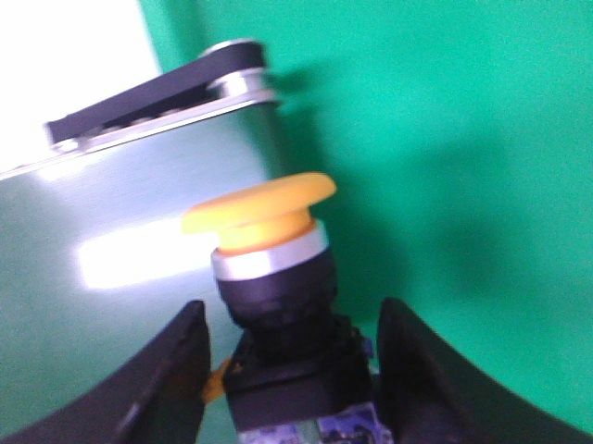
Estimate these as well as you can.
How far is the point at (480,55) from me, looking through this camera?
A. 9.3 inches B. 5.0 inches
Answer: A
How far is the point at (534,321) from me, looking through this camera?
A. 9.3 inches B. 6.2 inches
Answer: A
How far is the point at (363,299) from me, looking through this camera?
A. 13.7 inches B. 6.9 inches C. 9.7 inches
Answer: C
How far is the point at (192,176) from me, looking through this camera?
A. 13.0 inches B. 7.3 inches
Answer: B
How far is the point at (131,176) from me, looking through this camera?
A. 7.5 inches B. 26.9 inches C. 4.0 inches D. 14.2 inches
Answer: A
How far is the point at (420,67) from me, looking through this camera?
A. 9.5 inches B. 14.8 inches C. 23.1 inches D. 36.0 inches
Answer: A
